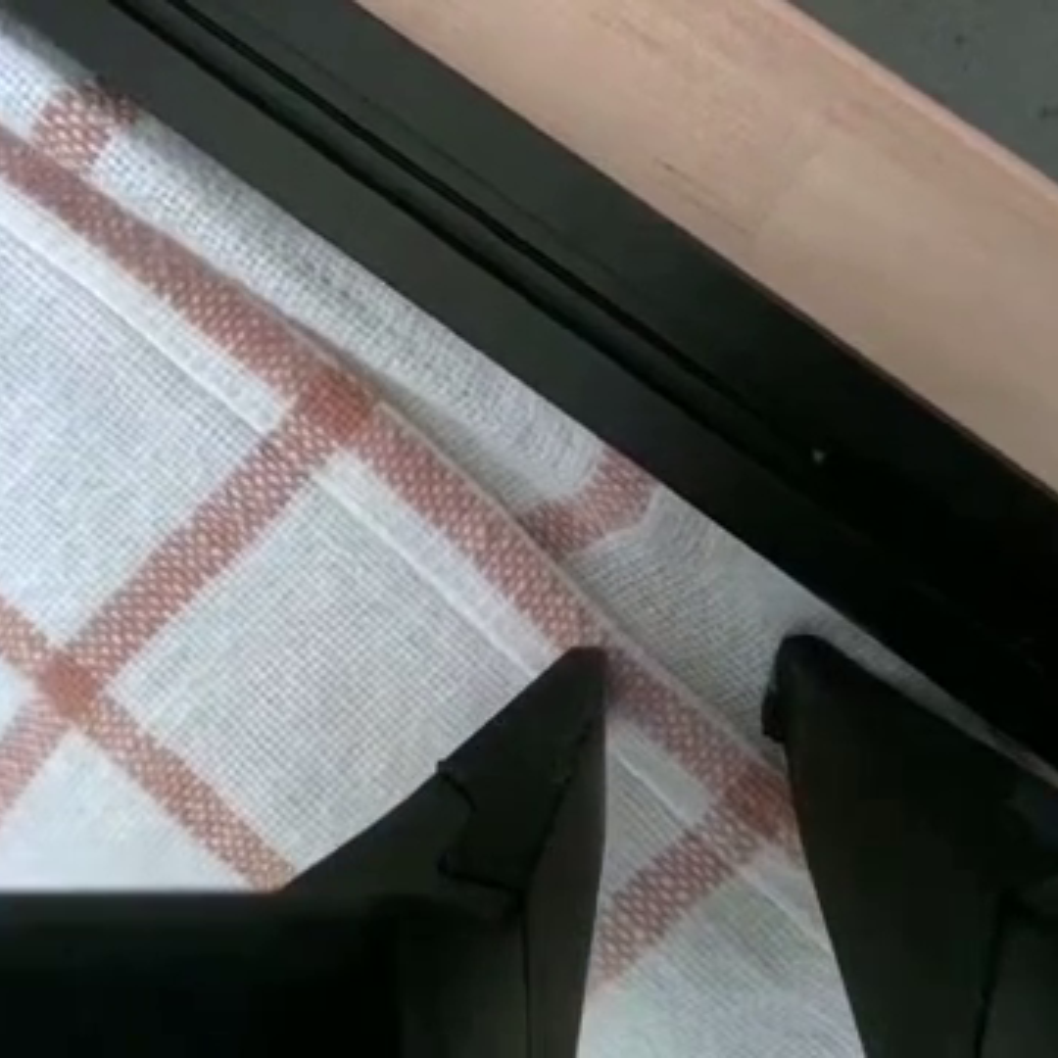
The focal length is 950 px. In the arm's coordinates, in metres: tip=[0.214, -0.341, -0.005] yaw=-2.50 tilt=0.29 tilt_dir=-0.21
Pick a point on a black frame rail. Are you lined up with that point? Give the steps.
Black frame rail: pixel (859, 442)
Spot straight below the gripper: (702, 693)
Gap right in the image: about 0.016 m
Gap up in the image: about 0.029 m
Image right, in the arm's axes = (cos(yaw), sin(yaw)) = (cos(-2.50), sin(-2.50)) = (-0.801, -0.598)
Image up, in the arm's axes = (-sin(yaw), cos(yaw)) = (0.598, -0.801)
Move = gap right * image right + gap up * image up = 0.016 * (-0.801, -0.598) + 0.029 * (0.598, -0.801) = (0.005, -0.033) m
Goal = tip + move = (0.214, -0.341) + (0.005, -0.033) = (0.219, -0.374) m
Distance to move = sqrt(0.005^2 + (-0.033)^2) = 0.033 m
Lined up (within 0.02 m)? 0.033 >= 0.02, so no
